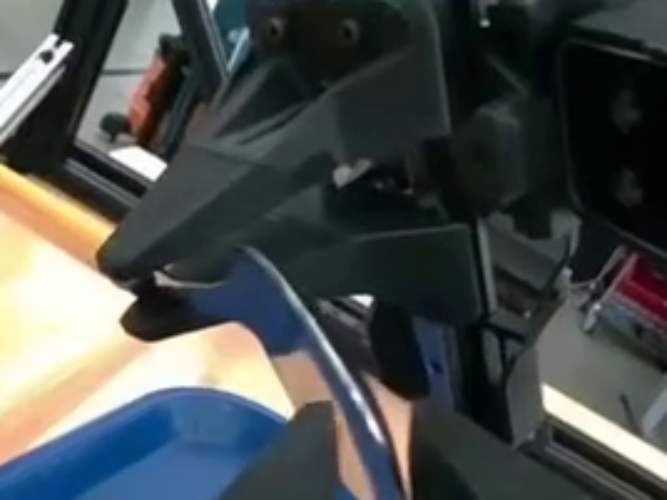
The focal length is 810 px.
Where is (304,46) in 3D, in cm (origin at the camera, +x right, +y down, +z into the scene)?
(-0.7, -4.6, 18.4)

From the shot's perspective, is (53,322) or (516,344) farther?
(53,322)

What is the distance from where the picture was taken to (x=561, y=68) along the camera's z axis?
0.584ft

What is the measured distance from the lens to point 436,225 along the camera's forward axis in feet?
0.60

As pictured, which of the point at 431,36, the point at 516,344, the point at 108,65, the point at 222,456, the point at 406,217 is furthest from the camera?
the point at 108,65

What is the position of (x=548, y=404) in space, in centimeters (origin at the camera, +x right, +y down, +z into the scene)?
(18.1, 13.1, 68.5)

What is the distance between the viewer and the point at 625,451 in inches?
26.57

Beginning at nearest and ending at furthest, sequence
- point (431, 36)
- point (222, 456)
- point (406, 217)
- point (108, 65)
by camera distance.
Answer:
point (431, 36) → point (406, 217) → point (222, 456) → point (108, 65)

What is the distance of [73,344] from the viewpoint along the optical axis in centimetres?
45.0

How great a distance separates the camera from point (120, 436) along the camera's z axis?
1.233 feet

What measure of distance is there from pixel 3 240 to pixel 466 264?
1.344 ft

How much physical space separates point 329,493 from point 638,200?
119 millimetres

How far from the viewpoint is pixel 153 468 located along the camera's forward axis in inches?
15.24

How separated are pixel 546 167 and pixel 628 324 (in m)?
4.25

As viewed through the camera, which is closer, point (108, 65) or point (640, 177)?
point (640, 177)

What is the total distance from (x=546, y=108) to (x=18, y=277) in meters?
0.39

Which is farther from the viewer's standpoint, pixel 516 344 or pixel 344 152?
pixel 516 344

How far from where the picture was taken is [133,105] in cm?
331.1

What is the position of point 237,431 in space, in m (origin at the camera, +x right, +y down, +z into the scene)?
(-0.054, 0.101, 0.442)

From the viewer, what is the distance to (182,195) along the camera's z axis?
16.2 centimetres

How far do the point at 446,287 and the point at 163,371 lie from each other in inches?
12.36

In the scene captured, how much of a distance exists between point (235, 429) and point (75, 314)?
0.404 ft

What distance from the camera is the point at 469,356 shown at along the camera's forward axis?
0.23 meters
